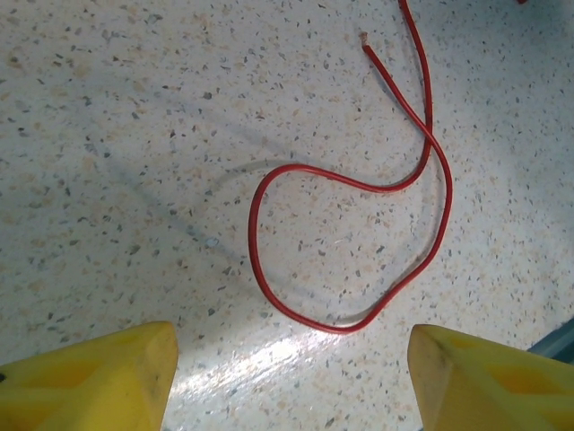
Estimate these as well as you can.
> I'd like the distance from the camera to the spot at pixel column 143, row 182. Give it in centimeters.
13.7 centimeters
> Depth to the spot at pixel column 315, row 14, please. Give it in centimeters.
17.1 centimeters
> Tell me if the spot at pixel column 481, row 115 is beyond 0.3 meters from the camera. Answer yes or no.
No
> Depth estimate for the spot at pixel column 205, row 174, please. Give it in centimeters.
14.6 centimeters
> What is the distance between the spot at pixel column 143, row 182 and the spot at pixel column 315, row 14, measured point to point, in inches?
4.6 inches
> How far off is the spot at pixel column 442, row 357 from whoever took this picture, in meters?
0.075 meters
